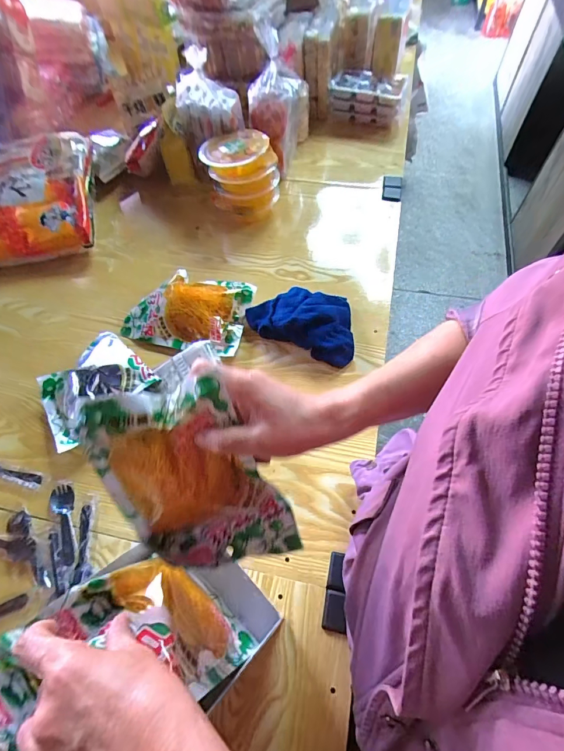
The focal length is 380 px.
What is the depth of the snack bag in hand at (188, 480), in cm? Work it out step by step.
Endpoints: (83, 406), (301, 546)
Physical span ≈ 23.7 cm
Span in pixels = √((301 - 83)² + (546 - 406)²) = 259 px
Depth = focal length · physical span / span in pixels = 380 · 23.7 / 259 = 34.8 cm
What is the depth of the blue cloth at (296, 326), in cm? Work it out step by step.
Endpoints: (245, 311), (354, 354)
Physical span ≈ 19.7 cm
Span in pixels = √((354 - 245)² + (354 - 311)²) = 117 px
Depth = focal length · physical span / span in pixels = 380 · 19.7 / 117 = 64.0 cm
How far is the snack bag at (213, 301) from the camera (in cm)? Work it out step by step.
Endpoints: (124, 317), (240, 341)
Physical span ≈ 21.2 cm
Span in pixels = √((240 - 124)² + (341 - 317)²) = 118 px
Depth = focal length · physical span / span in pixels = 380 · 21.2 / 118 = 68.3 cm
